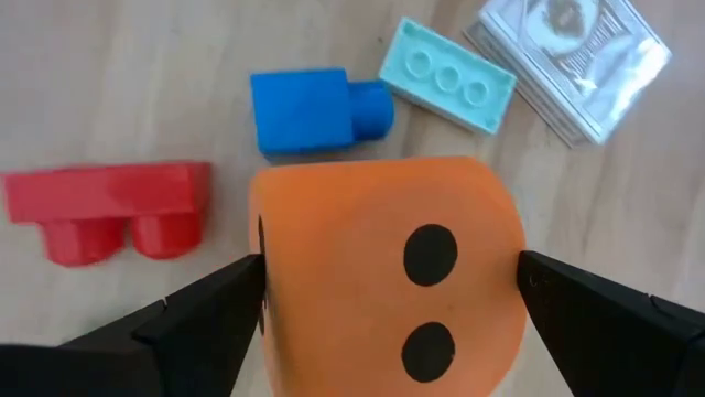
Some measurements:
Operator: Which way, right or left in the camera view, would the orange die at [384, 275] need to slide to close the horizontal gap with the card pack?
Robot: Right.
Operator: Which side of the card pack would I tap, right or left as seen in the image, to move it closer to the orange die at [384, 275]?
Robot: Right.
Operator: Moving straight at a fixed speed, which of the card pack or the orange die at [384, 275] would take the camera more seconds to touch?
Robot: The card pack.
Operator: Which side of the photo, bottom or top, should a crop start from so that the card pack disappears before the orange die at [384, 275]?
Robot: Top.
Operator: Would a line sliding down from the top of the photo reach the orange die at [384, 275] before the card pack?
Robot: No.
